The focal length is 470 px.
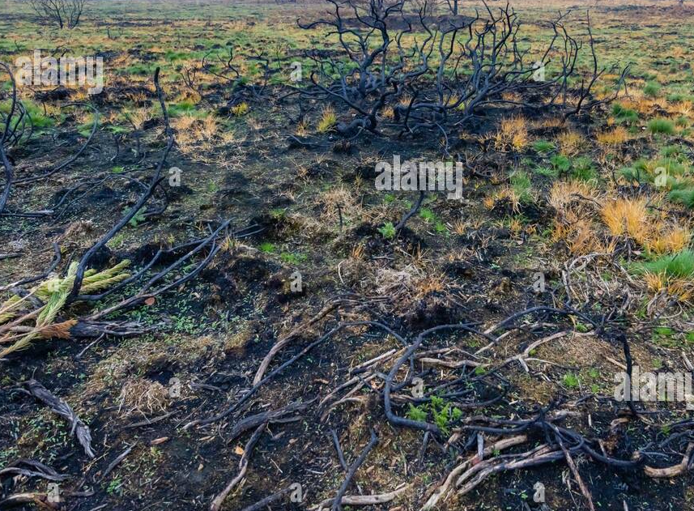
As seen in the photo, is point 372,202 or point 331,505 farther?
point 372,202

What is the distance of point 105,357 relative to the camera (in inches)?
142

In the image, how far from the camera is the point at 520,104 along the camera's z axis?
30.8ft

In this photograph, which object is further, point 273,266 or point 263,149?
point 263,149

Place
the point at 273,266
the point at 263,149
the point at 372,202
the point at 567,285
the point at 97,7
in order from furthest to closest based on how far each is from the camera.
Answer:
the point at 97,7
the point at 263,149
the point at 372,202
the point at 273,266
the point at 567,285

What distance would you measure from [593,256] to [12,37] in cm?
2903

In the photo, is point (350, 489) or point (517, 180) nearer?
point (350, 489)

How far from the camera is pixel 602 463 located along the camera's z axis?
95.6 inches

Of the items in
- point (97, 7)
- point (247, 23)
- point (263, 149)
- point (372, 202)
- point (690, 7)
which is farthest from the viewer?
point (97, 7)

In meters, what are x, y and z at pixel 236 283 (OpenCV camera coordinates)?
(-0.92, 0.22, 4.30)

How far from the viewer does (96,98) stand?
36.6 ft

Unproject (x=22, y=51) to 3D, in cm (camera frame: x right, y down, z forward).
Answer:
(-1203, -780, 1935)

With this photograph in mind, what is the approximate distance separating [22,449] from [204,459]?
1.00 meters

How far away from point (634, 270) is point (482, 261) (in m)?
1.37

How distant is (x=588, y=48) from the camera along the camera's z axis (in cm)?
1900

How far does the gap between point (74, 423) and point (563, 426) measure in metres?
2.78

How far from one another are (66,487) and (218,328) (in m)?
1.33

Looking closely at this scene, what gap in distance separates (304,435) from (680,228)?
167 inches

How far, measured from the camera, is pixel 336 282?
13.9ft

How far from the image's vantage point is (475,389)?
2987mm

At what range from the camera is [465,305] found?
379 centimetres

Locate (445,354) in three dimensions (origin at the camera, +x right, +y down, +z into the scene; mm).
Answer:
(698, 673, 3265)

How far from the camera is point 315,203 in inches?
228
